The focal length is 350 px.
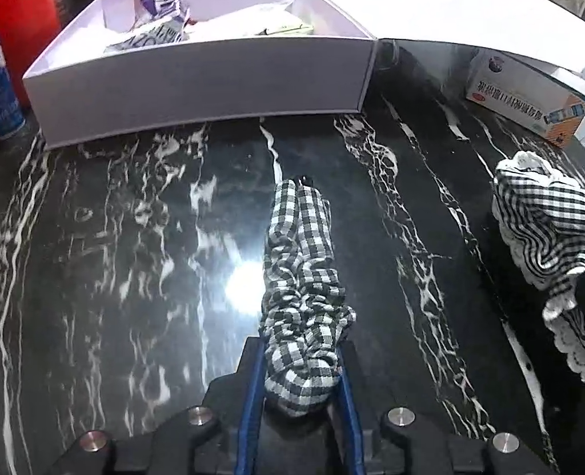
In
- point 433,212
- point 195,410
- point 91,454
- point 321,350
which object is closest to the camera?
point 91,454

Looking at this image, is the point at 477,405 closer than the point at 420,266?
Yes

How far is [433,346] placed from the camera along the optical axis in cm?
13.5

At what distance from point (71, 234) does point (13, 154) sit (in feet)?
0.371

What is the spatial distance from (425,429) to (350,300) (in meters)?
0.081

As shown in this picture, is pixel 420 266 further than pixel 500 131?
No

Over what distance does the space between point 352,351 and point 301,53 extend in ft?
0.560

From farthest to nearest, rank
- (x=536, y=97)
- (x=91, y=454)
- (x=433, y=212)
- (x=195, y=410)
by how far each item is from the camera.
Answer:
(x=536, y=97) → (x=433, y=212) → (x=195, y=410) → (x=91, y=454)

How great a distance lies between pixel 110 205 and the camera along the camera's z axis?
0.547 ft

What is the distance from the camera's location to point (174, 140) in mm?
202

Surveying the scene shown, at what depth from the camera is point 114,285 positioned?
139 mm

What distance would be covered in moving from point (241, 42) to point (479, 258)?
0.177 meters

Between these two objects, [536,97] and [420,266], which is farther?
[536,97]

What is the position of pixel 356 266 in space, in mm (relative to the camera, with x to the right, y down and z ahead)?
(29, 13, 157)

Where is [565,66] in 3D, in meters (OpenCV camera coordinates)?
(0.249, -0.163, 0.220)

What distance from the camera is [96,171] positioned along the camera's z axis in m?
0.181

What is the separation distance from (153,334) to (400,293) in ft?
0.351

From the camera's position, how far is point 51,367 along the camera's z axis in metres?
0.112

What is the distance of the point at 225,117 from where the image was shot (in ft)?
0.711

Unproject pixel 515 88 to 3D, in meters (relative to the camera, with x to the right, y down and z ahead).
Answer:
(0.202, -0.140, 0.252)

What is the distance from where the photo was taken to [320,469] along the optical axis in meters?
0.103

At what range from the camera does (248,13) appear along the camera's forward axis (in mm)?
262
